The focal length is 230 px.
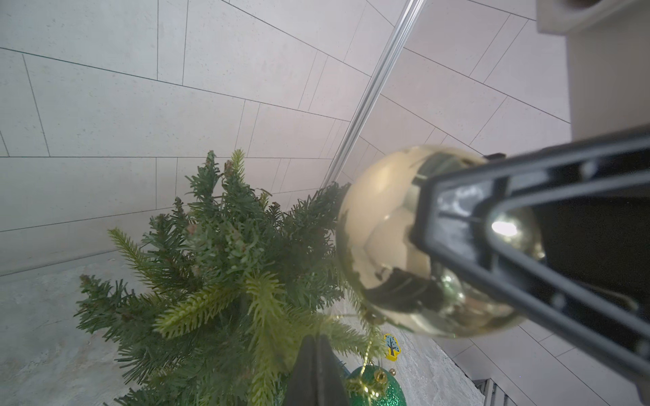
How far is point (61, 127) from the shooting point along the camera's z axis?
0.33 metres

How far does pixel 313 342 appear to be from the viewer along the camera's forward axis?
0.285ft

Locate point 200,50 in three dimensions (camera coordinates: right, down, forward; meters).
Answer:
(-0.191, -0.253, 0.376)

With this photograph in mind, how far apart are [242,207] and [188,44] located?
1.158 ft

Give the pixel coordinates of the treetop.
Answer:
(225, 183)

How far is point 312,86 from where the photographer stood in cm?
55.2

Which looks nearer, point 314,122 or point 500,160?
point 500,160

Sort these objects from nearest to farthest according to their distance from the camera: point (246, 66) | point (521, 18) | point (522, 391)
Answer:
point (246, 66), point (521, 18), point (522, 391)

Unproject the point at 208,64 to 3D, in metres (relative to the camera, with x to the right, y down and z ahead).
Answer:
(-0.187, -0.243, 0.395)

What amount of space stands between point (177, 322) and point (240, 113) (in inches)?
17.84

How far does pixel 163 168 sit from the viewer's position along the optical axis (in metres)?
0.46

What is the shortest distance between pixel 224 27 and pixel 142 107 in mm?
184

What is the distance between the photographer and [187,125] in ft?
1.43

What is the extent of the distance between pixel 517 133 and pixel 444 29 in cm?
29.6

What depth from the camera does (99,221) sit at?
44.7cm

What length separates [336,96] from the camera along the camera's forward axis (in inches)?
24.45

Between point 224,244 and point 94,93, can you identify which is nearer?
point 224,244

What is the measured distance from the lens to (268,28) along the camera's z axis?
41.7 cm
